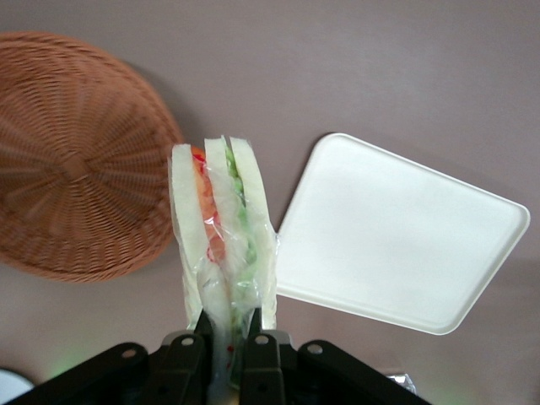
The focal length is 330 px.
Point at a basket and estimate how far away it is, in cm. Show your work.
Location: (89, 134)
Endpoints: (91, 46), (91, 281)
Apparent size = 281 - 46 = 235 px
True size ≈ 28.2 cm
Depth = focal length * true size / apparent size = 330 * 28.2 / 235 = 39.6 cm
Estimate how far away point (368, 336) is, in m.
0.58
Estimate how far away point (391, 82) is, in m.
0.43
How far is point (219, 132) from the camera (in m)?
0.43
